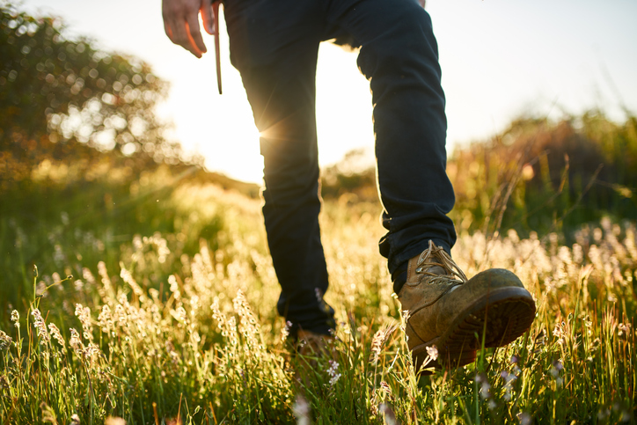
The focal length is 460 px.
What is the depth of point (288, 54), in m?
0.99
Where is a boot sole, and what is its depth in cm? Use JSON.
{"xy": [480, 327], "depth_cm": 68.1}
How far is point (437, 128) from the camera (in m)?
0.85
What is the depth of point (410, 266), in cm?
81.0
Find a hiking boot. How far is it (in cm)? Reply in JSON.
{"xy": [459, 310], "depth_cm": 67.5}
